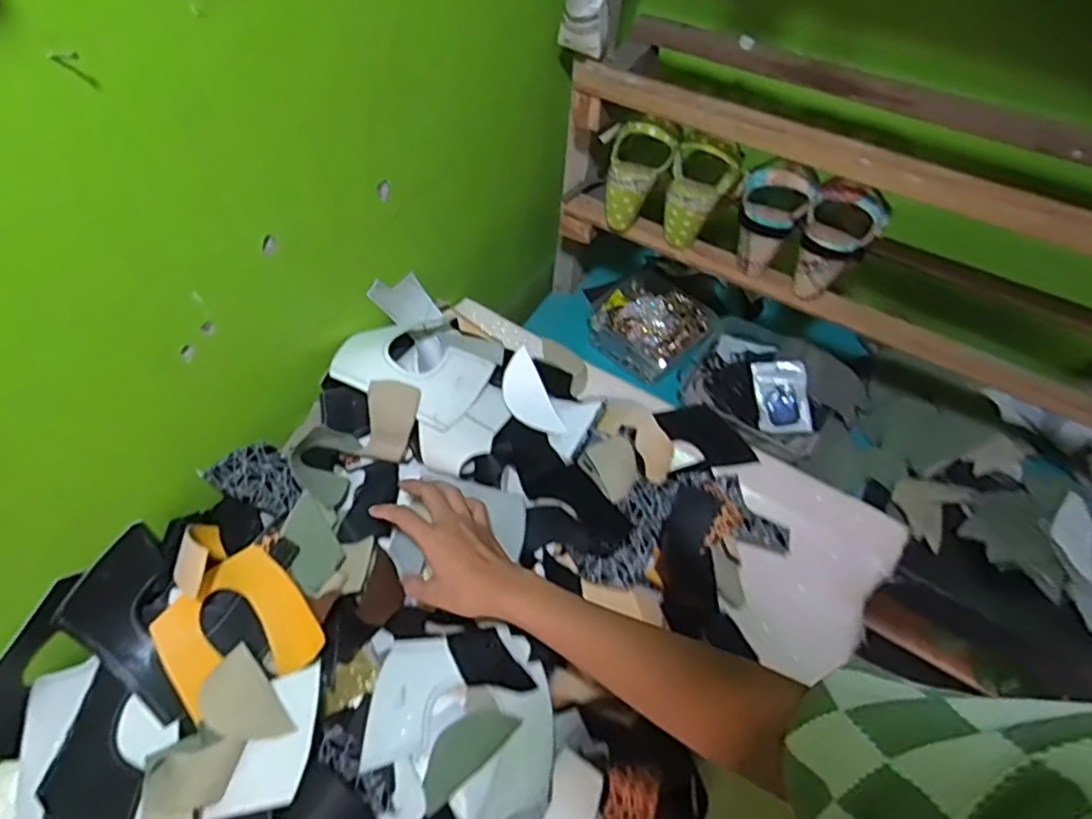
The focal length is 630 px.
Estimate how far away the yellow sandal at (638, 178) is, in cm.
84.5
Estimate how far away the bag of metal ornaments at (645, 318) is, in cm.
104.4
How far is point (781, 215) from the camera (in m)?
0.76
